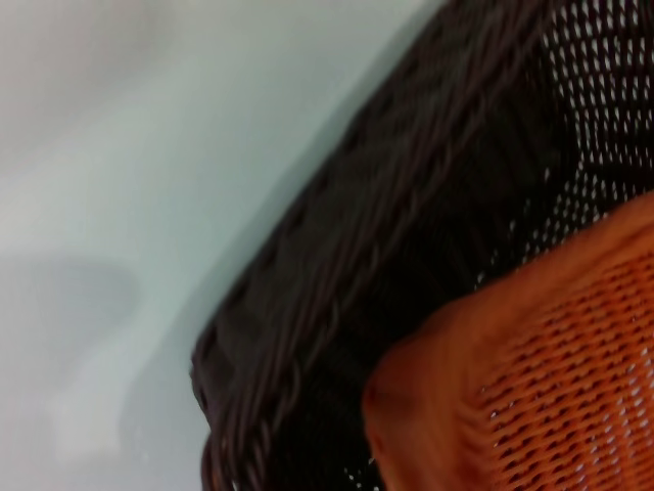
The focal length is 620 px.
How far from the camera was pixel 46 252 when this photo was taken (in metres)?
0.222

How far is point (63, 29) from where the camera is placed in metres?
0.209

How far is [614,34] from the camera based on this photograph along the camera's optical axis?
12.18 inches

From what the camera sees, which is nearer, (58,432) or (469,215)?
(58,432)

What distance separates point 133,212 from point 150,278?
28 millimetres

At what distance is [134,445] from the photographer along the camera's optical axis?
0.850 feet

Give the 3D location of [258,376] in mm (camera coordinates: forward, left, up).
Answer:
(179, 22, -38)

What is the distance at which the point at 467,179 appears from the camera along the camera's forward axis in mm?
337

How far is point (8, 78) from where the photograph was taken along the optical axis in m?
0.202

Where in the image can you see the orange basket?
(552, 388)

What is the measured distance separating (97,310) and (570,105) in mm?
269

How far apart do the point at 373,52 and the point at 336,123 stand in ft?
0.126

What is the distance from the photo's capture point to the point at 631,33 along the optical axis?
0.998 ft

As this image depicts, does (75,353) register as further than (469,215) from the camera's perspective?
No

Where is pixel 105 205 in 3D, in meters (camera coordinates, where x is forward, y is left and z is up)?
(0.231, 0.085, 0.016)

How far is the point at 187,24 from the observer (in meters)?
0.235

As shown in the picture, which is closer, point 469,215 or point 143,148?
point 143,148

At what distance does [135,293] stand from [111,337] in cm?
1.9
